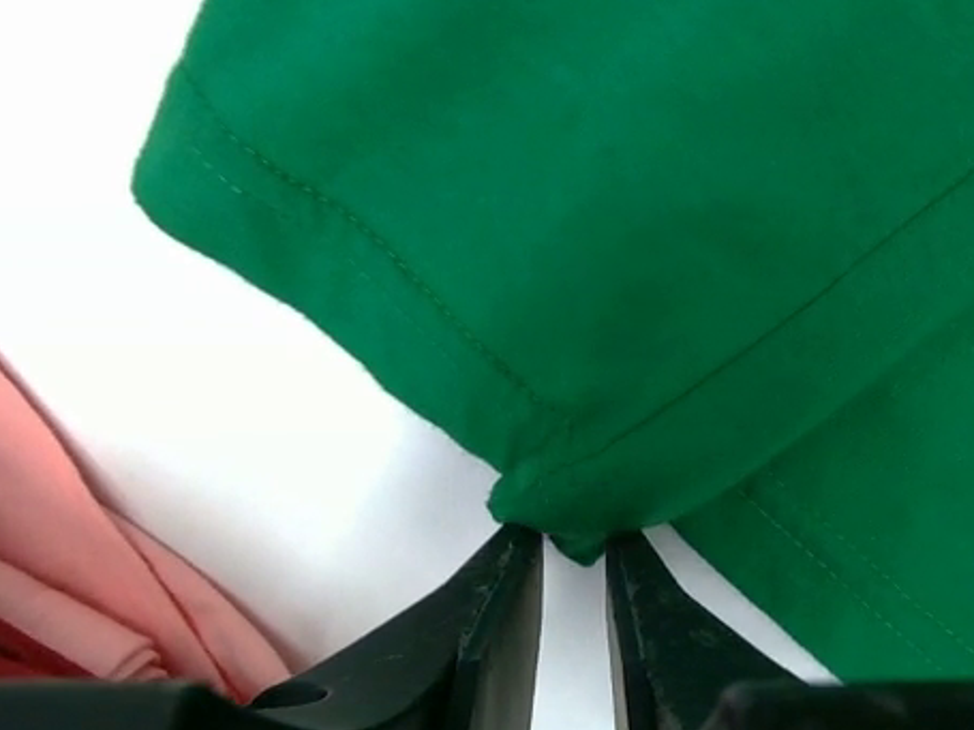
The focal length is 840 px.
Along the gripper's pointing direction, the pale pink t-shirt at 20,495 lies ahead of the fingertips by 22 millimetres.
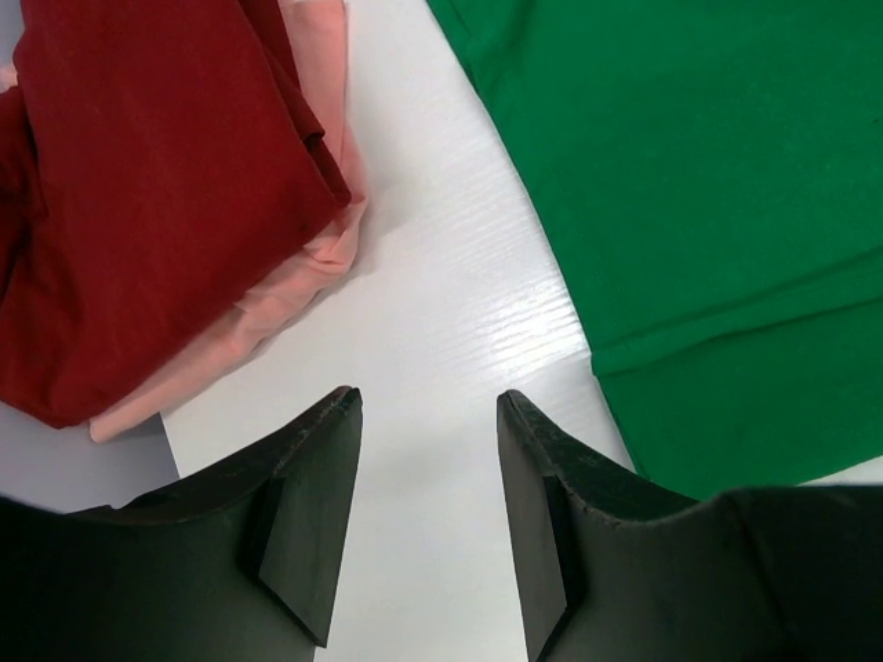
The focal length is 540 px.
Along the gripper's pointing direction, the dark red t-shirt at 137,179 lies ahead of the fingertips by 146 millimetres.
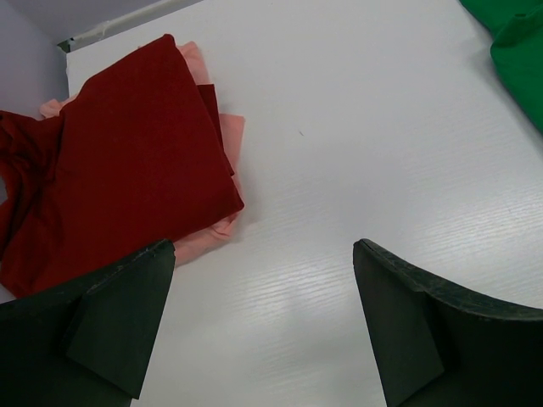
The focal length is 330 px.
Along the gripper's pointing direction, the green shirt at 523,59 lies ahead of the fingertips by 240 millimetres.
